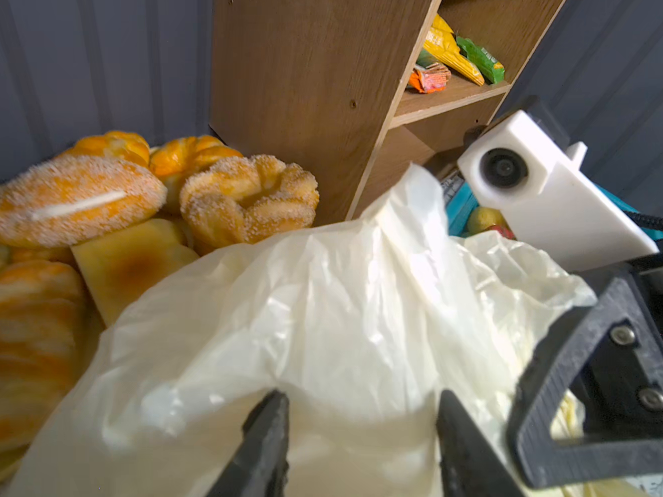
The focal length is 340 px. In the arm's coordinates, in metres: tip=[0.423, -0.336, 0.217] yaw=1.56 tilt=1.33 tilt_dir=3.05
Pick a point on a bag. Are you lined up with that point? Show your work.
Bag: pixel (368, 312)
Where the gripper would land if it went straight down: (358, 412)
Error right in the picture: about -0.006 m (measured in the arm's xy plane; from this camera angle, the point appears right of the landing spot)
Error up in the picture: about 0.011 m
Picture right, in the arm's axes = (cos(yaw), sin(yaw)) = (cos(1.56), sin(1.56)) = (0.011, 1.000)
Picture up, in the arm's axes = (-sin(yaw), cos(yaw)) = (-1.000, 0.011)
Move = error right * picture right + error up * picture up = -0.006 * (0.011, 1.000) + 0.011 * (-1.000, 0.011) = (-0.011, -0.006) m
New position = tip + move = (0.423, -0.336) + (-0.011, -0.006) = (0.412, -0.342) m
Distance to move = sqrt((-0.011)^2 + (-0.006)^2) = 0.013 m
Lined up (within 0.02 m)? 0.013 < 0.02, so yes
